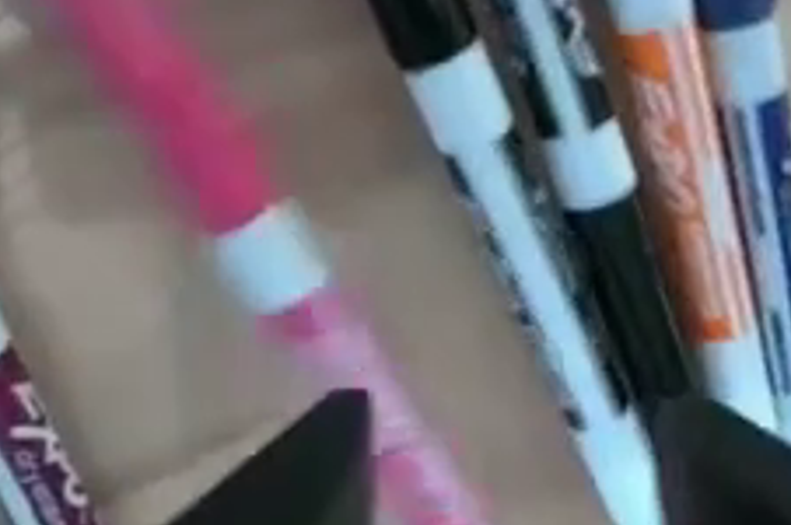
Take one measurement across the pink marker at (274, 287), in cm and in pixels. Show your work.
Real span ≈ 1.3 cm
Edges: (247, 305), (323, 256)
Span in the image = √((323 − 247)² + (305 − 256)²) = 90 px
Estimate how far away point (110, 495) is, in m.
0.17
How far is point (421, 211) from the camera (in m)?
0.17
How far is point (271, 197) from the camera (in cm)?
15.9
